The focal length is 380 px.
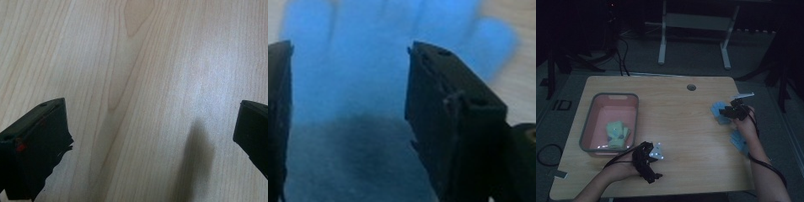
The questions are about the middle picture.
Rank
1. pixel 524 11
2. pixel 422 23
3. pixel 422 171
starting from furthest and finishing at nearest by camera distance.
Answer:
pixel 524 11
pixel 422 23
pixel 422 171

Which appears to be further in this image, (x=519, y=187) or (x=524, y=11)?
(x=524, y=11)

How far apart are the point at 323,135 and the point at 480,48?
0.068m

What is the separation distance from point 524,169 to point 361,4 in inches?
3.82

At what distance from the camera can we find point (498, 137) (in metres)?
0.080

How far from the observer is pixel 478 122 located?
78 mm

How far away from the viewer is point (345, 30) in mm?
141

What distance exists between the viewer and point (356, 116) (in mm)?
129

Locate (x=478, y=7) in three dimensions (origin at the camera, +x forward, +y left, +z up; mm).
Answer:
(159, -30, 37)

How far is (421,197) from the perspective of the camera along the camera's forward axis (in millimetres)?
131

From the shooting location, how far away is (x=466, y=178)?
8.3 centimetres

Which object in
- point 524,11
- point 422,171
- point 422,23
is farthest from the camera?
point 524,11

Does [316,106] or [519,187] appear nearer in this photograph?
[519,187]

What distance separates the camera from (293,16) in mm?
144

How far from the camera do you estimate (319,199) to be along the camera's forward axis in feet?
0.404

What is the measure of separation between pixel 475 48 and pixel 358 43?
44mm

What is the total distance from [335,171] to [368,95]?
0.089 feet

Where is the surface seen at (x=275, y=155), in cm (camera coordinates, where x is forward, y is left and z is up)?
(7.6, 2.6, -1.1)

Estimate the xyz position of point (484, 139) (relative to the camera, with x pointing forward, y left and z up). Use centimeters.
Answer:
(8.0, -1.5, -0.7)

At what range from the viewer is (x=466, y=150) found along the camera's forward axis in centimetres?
8.0

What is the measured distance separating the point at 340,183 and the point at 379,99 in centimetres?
3.0

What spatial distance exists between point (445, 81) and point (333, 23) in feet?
0.232

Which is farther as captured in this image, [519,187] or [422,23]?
[422,23]
